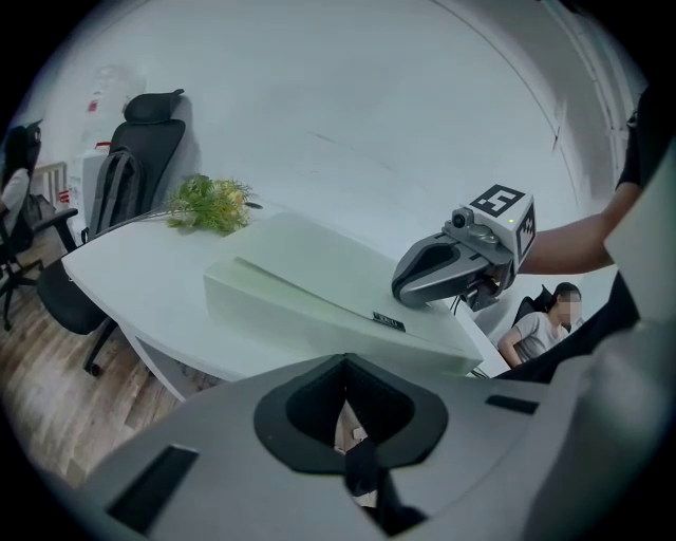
Prompt: Give me the depth of pixel (467, 145). Measure in metres. A rough figure will do. Tell me briefly.
Response: Along the camera's viewing axis, pixel (467, 145) is 0.48 m out.

Prompt: Guess how far pixel (424, 280) is from the lens. Measure in metres. A rough figure will do. Tell me briefly.
Response: Pixel (424, 280) sits 0.16 m from the camera.

Prompt: Give me the range from the camera to pixel (203, 252). Measure in metres. A rough figure will do. Tell me briefly.
Response: Pixel (203, 252) sits 0.20 m from the camera.

Prompt: i need the depth for pixel (474, 258)
Measure in metres. A rough figure will do. Tell me briefly.
Response: Pixel (474, 258) has a depth from the camera of 0.15 m.

Prompt: Would you say pixel (439, 266) or pixel (222, 171) is farther from the camera? Tell me briefly.
Response: Looking at pixel (439, 266) and pixel (222, 171), the one further back is pixel (222, 171).

Prompt: Distance of pixel (410, 141) from the lens (metres)? A rough figure will do. Tell me briefly.
Response: In this image, the depth of pixel (410, 141) is roughly 0.49 m.

